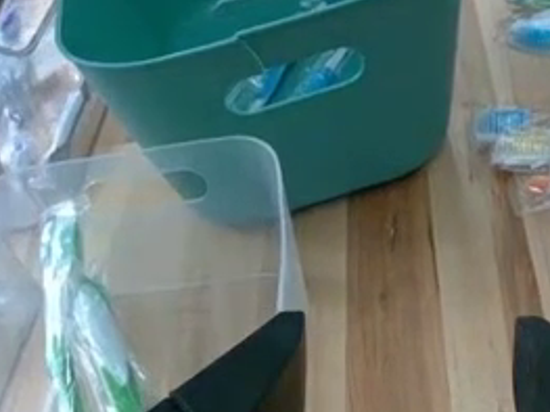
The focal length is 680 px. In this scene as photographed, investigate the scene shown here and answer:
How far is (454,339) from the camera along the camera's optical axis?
0.960ft

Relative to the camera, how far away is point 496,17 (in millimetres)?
451

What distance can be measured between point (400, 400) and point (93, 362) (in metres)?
0.14

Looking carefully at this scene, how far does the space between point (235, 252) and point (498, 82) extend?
7.53 inches

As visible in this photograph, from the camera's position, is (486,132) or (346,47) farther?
(486,132)

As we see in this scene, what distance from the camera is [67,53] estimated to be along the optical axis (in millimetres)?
299

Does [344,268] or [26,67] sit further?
[26,67]

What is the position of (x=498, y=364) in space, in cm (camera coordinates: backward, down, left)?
(-27.8, 6.8, -9.6)

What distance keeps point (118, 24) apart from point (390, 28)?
8.04 inches

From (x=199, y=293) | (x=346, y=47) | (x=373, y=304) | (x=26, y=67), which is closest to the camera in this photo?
(x=346, y=47)

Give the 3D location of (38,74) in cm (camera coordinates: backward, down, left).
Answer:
(-52.4, -9.6, 17.1)

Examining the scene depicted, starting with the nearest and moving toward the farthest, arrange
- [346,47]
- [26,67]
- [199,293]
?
[346,47], [199,293], [26,67]

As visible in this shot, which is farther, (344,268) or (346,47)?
(344,268)

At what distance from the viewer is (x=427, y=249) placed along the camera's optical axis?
1.086 ft

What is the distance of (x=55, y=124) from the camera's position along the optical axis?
47.1cm

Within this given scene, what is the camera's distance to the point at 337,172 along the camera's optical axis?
34.6cm

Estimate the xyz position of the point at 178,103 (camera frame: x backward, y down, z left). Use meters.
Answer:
(-0.294, -0.043, 0.039)

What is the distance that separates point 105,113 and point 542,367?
43.3cm

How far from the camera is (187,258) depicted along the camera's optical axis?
0.36 metres

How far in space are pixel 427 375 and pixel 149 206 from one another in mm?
155

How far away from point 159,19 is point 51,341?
0.30 m

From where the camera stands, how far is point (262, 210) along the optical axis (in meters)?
0.34

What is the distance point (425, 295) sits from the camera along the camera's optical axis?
0.31m
